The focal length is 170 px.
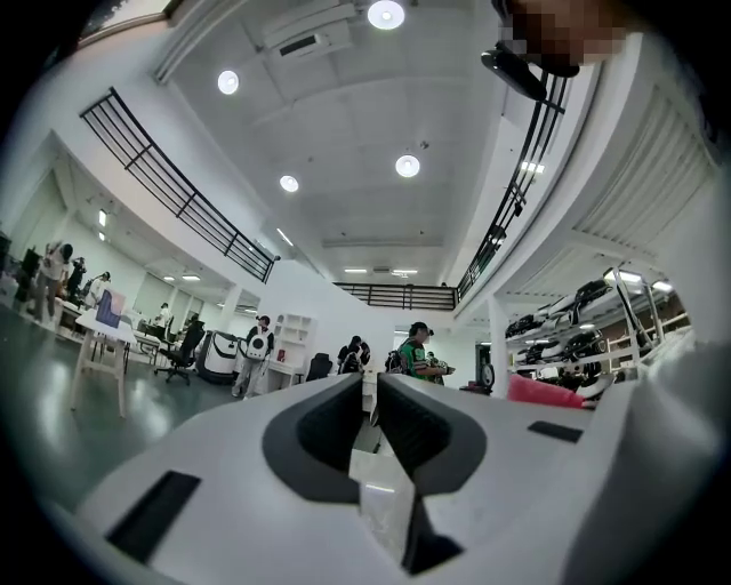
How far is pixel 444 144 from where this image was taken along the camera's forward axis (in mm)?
3182

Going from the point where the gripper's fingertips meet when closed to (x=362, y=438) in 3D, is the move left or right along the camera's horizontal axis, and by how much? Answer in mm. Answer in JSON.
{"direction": "left", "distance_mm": 121}

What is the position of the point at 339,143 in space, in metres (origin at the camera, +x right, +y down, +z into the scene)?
(-0.776, -3.727, 3.538)

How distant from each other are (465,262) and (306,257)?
6.414 meters

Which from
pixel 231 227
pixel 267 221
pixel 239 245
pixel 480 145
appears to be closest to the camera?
pixel 480 145

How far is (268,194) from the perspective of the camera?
15.493ft

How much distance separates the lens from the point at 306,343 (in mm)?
3622

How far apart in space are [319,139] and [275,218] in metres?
3.023

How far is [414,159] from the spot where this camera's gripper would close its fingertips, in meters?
4.130

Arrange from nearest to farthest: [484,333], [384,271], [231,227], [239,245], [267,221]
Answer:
[231,227]
[239,245]
[267,221]
[484,333]
[384,271]

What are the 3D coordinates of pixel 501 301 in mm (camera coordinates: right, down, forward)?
(2363, 188, 2662)

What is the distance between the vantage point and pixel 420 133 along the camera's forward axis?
306.9 centimetres

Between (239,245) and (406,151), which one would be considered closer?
(406,151)

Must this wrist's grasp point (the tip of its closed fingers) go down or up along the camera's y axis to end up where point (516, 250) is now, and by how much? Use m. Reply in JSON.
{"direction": "up", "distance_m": 0.597}

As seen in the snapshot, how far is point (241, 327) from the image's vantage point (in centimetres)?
575.0

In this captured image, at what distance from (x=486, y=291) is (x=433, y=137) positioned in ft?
12.043

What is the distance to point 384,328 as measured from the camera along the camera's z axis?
152.97 inches

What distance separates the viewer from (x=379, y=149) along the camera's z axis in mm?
3618

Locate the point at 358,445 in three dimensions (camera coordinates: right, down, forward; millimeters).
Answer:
(-163, 2023, 1805)

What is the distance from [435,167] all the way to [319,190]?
3.484 m

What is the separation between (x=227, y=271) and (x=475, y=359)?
8.105 meters

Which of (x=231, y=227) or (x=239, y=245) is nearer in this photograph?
(x=231, y=227)

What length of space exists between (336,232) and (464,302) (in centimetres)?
519.6

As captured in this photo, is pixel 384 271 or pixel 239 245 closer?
pixel 239 245

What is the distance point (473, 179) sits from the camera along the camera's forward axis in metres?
3.739

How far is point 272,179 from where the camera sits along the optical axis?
14.384 feet

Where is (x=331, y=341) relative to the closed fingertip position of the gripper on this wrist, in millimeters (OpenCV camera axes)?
(-867, 1068, 3582)
